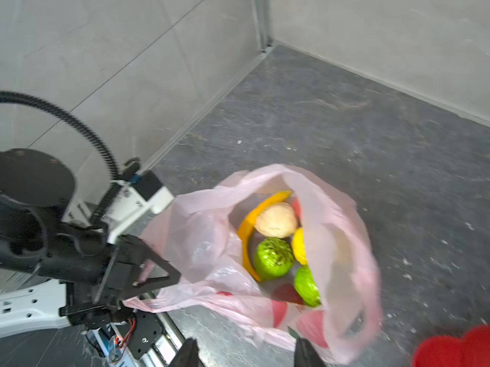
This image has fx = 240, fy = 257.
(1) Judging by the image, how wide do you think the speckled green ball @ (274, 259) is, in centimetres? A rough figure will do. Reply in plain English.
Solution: To grasp the speckled green ball @ (274, 259), the gripper must open about 7 centimeters.
